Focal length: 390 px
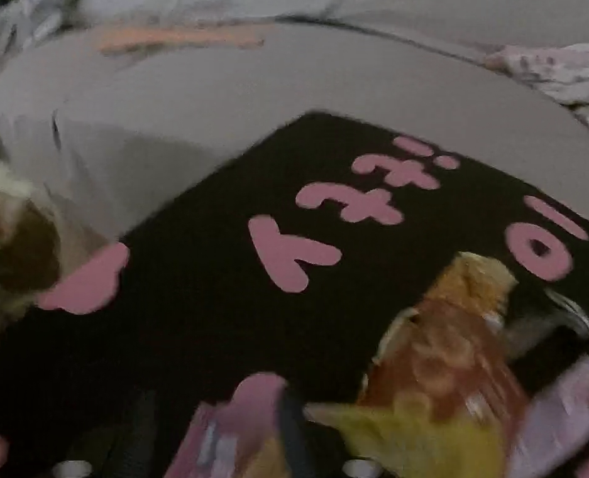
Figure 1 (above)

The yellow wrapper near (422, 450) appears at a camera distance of 11.9 centimeters.
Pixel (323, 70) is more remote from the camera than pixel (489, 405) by 46.3 centimeters.
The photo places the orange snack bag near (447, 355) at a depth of 14.8 centimeters.
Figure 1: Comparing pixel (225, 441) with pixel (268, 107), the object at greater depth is pixel (268, 107).
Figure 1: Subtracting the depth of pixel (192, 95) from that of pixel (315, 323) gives -36.7 centimeters.
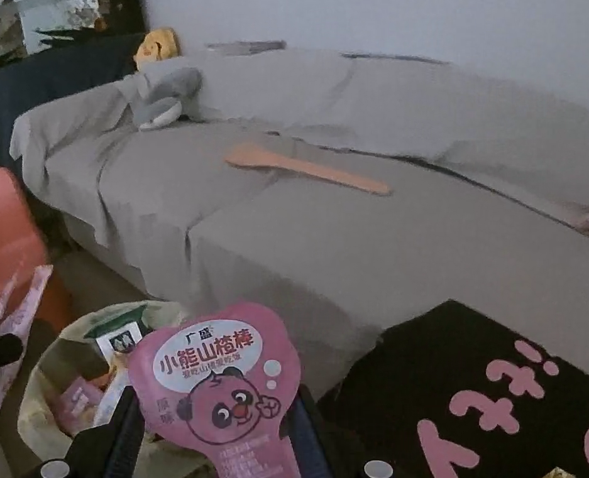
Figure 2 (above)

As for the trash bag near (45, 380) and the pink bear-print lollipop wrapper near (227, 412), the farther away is the trash bag.
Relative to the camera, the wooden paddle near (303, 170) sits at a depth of 91.6 centimeters.
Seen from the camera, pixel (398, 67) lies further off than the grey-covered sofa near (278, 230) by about 24.8 centimeters.
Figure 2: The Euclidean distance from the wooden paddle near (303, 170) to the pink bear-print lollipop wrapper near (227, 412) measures 84.8 centimeters.
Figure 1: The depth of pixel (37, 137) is 68.5 centimeters.
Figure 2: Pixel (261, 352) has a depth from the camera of 10.7 centimeters.
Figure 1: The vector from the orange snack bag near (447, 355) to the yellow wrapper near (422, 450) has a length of 4.3 centimeters.
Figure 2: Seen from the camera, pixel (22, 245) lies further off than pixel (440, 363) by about 59.1 centimeters.
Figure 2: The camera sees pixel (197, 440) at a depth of 8.9 centimeters.
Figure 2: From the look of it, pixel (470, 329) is 42.1 centimeters from the camera.
